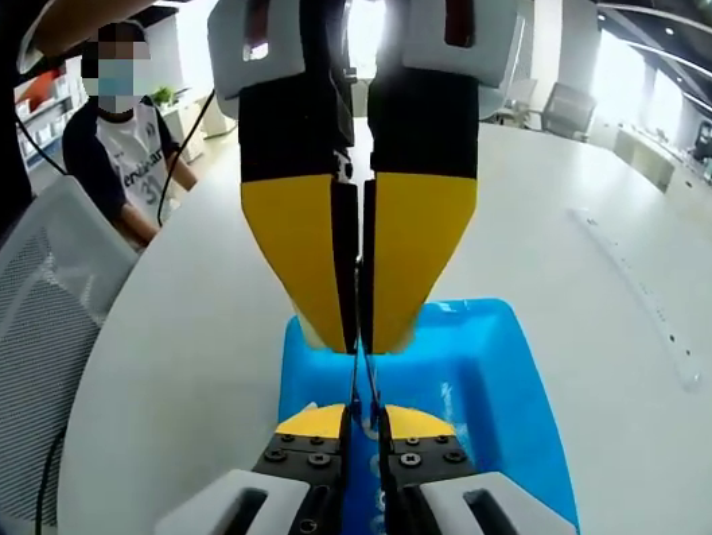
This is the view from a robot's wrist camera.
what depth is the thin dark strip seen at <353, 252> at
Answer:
~6.8 centimetres
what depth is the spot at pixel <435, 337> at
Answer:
~15.5 centimetres
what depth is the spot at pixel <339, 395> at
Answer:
~15.8 centimetres
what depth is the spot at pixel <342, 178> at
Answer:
~6.2 centimetres
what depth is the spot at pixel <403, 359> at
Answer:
~16.6 centimetres
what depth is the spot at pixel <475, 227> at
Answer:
~28.4 centimetres
